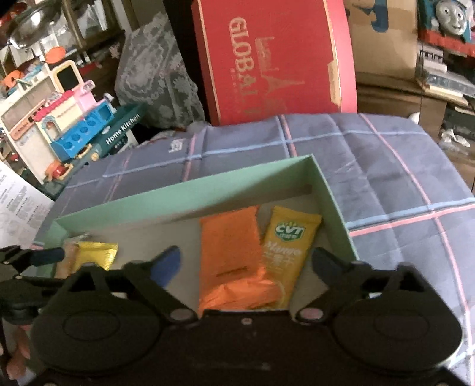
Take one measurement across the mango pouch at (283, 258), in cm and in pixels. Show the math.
Physical span ≈ 4.0 cm
Edges: (262, 252), (303, 265)
Apparent span = √((303 - 262)² + (265 - 252)²) = 43 px
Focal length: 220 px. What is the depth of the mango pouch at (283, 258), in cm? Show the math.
Distance from the camera = focal length × physical span / apparent span = 220 × 4.0 / 43 = 20.5 cm
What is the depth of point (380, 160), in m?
0.262
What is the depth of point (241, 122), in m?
0.483
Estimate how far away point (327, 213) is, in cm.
19.2
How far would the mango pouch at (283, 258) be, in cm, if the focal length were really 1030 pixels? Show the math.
Distance from the camera = focal length × physical span / apparent span = 1030 × 4.0 / 43 = 95.8 cm
